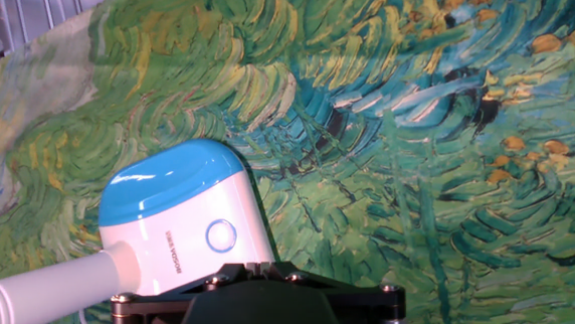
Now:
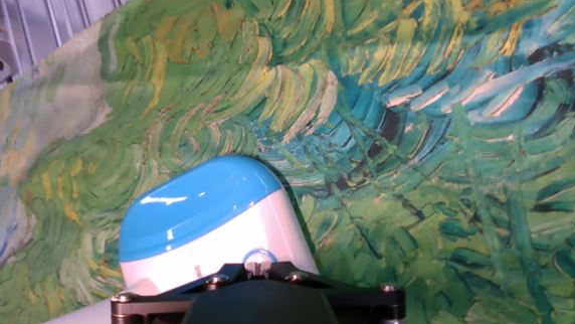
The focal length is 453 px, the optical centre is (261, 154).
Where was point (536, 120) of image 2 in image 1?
[446, 127]
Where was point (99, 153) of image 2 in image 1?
[83, 129]
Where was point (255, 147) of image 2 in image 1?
[224, 133]
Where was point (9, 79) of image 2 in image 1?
[1, 54]
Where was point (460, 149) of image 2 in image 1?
[387, 146]
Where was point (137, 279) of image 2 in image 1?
[114, 241]
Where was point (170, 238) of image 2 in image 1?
[143, 208]
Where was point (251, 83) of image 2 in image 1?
[224, 77]
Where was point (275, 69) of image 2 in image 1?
[245, 68]
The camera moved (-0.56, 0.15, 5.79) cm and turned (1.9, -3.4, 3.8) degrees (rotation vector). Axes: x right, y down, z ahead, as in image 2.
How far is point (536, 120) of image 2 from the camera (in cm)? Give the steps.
Same point in image 1: (446, 127)
Lens distortion: small
Without the rotation = (446, 127) rotated by (-1.9, 3.4, -3.8) degrees = (476, 128)
Disparity in x = 476 - 536 = -60 px
Pixels from centre = 476 - 261 = 215 px
Depth = (focal length * move right - pixels from centre * move ahead) / disparity = (453 * (-0.56) - 215 * 5.79) / (-60) = (-253.68 - 1244.85) / (-60) = -1498.53 / (-60) = 25.0 cm
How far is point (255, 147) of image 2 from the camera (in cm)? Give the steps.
Same point in image 1: (224, 133)
Lens distortion: small
Without the rotation = (224, 133) rotated by (-1.9, 3.4, -3.8) degrees = (250, 150)
Disparity in x = 250 - 255 = -5 px, too small to triangulate
Estimated depth ~ 33.9 cm
